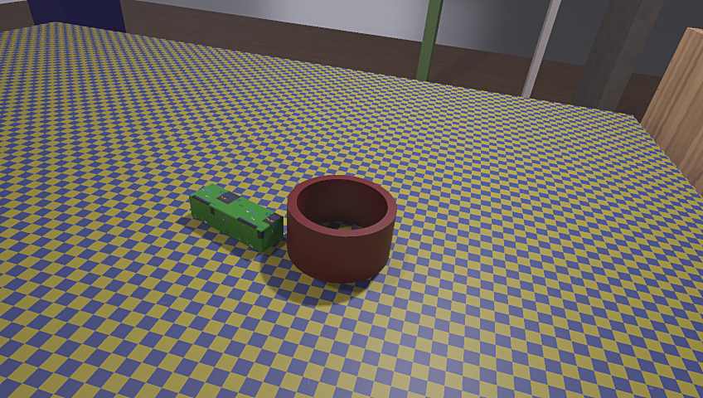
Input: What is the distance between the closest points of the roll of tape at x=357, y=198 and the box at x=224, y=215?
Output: 5 mm.
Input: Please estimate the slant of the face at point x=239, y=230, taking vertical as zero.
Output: 0°.
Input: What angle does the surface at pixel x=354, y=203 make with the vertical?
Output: 0°.
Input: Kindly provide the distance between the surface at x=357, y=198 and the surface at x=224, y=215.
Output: 120 mm.
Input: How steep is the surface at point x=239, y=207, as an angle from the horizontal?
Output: 0°.
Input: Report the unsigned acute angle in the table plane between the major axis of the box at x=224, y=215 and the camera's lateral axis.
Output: 32°.
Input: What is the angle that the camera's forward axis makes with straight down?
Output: 57°.
